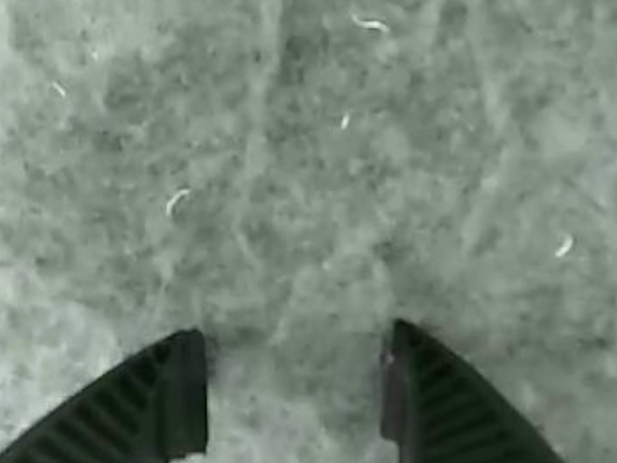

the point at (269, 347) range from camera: 11.9 cm
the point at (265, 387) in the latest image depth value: 12.1 cm
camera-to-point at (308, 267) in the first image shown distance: 11.6 cm
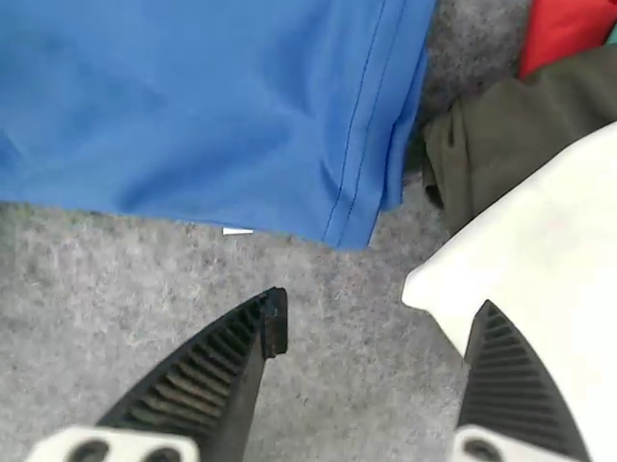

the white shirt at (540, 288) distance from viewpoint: 15.5 cm
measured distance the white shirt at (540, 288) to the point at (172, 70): 17.3 cm
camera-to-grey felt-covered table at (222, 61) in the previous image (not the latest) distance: 10.7 cm
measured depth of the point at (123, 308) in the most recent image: 23.3 cm
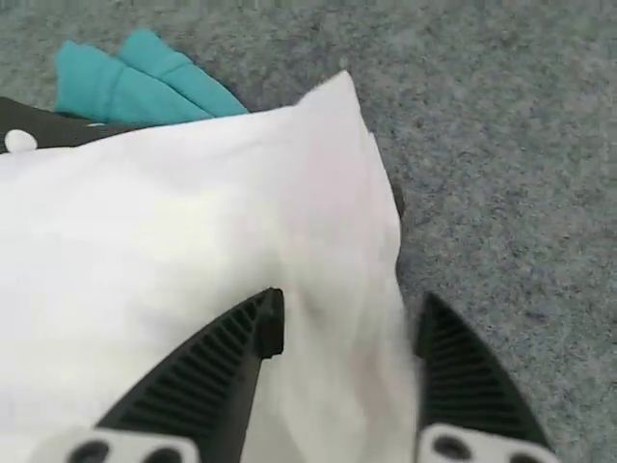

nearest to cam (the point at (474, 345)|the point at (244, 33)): the point at (474, 345)
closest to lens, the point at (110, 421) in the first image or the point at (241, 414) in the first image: the point at (110, 421) in the first image
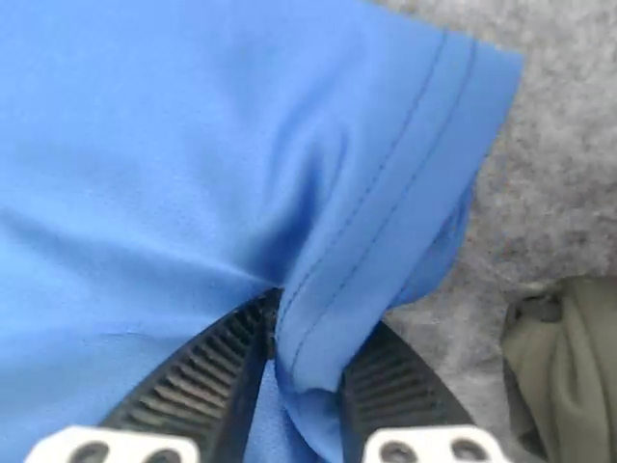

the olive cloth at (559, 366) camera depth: 9.4 cm
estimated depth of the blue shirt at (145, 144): 11.5 cm
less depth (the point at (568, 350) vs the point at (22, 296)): the point at (568, 350)
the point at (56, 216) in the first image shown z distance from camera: 11.2 cm
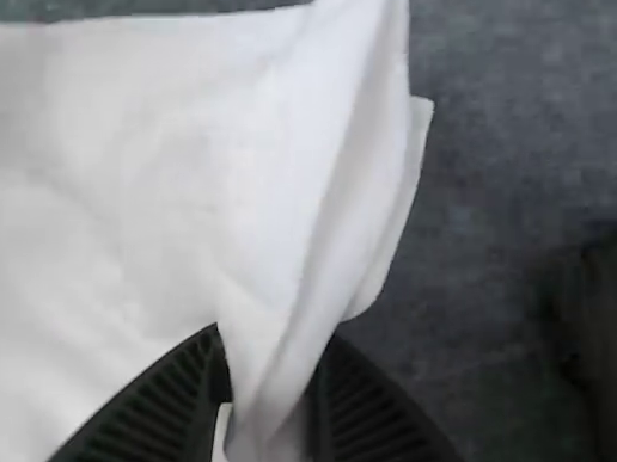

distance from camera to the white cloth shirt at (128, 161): 14.7 cm
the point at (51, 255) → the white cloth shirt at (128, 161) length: 3.2 cm
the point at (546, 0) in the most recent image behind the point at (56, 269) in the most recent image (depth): 8.0 cm
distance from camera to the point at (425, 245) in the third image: 22.0 cm
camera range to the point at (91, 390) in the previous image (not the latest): 13.3 cm
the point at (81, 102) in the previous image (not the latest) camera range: 11.2 cm
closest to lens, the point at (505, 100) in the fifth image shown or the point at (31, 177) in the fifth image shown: the point at (31, 177) in the fifth image shown
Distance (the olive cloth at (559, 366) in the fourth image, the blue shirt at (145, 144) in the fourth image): 11.3 cm
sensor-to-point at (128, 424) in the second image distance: 7.7 cm
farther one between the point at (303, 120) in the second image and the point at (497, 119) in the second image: the point at (303, 120) in the second image
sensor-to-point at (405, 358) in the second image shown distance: 24.7 cm
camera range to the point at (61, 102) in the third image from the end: 19.7 cm
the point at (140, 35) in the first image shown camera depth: 10.5 cm
